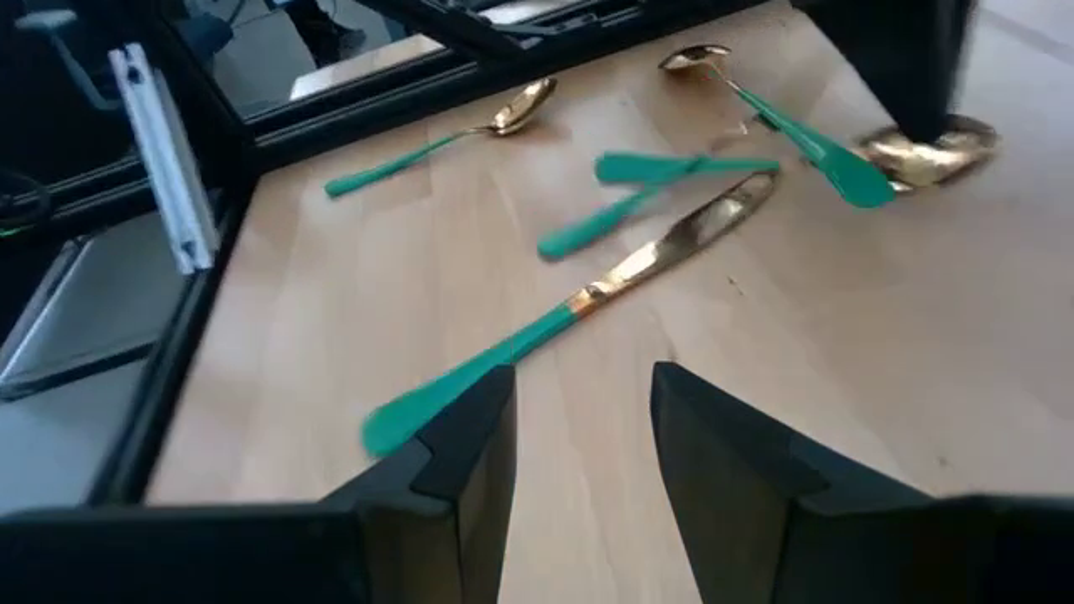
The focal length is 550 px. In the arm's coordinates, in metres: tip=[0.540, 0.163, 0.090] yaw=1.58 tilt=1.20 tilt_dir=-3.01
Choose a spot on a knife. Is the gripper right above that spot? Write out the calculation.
Knife: at (571, 311)
Going straight down, the gripper lands at: (650, 558)
Offset right in the picture ~ -0.017 m
Offset up in the picture ~ 0.104 m
Picture right, in the arm's axes = (cos(yaw), sin(yaw)) = (cos(1.58), sin(1.58)) = (-0.009, 1.000)
Picture up, in the arm's axes = (-sin(yaw), cos(yaw)) = (-1.000, -0.009)
Move = offset right * picture right + offset up * picture up = -0.017 * (-0.009, 1.000) + 0.104 * (-1.000, -0.009) = (-0.104, -0.018) m
Goal = tip + move = (0.540, 0.163) + (-0.104, -0.018) = (0.436, 0.145) m
Length of the move = sqrt((-0.104)**2 + (-0.018)**2) = 0.106 m
Lined up (within 0.02 m)? 0.106 >= 0.02, so no
